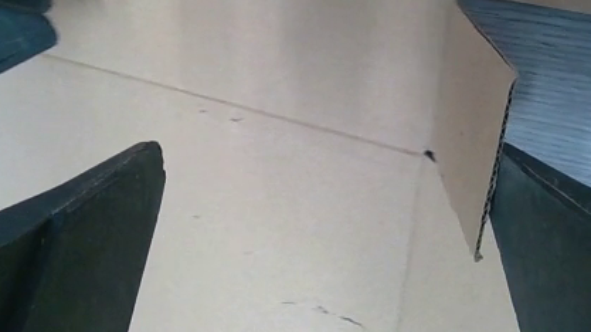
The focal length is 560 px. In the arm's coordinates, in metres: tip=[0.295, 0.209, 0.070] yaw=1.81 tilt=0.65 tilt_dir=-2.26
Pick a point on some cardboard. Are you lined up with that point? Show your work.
Cardboard: at (476, 77)
Going straight down, the gripper lands at: (384, 83)
Gap right in the picture ≈ 0.035 m
Gap up in the picture ≈ 0.016 m
Picture right, in the arm's axes = (cos(yaw), sin(yaw)) = (cos(1.81), sin(1.81)) = (-0.237, 0.972)
Picture up, in the arm's axes = (-sin(yaw), cos(yaw)) = (-0.972, -0.237)
Move = gap right × picture right + gap up × picture up = 0.035 × (-0.237, 0.972) + 0.016 × (-0.972, -0.237) = (-0.024, 0.030) m
Target = tip + move = (0.295, 0.209) + (-0.024, 0.030) = (0.271, 0.239) m
Length of the move = √((-0.024)² + 0.030²) = 0.038 m
Lined up (within 0.02 m)? 0.038 ≥ 0.02, so no
